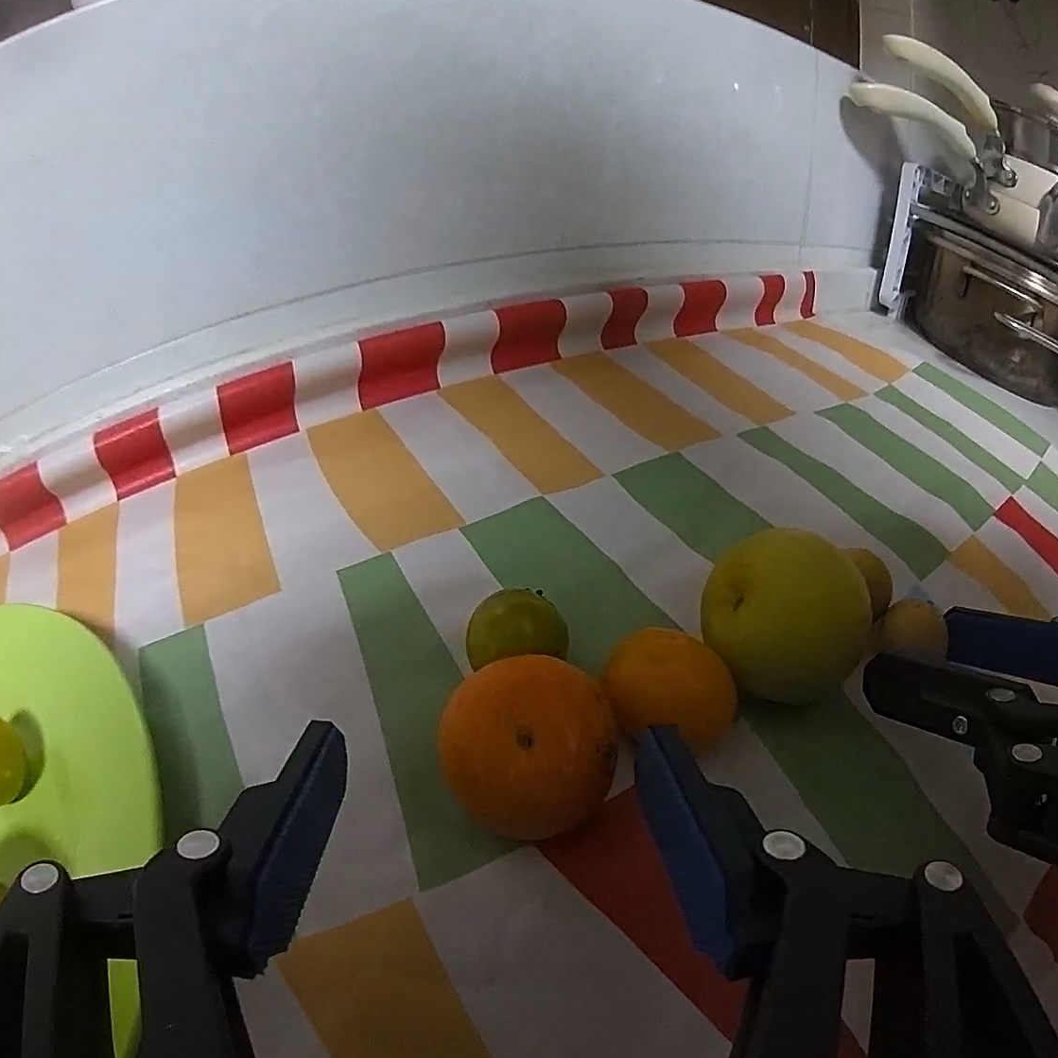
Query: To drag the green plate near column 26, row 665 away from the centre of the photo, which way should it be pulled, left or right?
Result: Left
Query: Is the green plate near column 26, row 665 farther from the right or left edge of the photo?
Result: Right
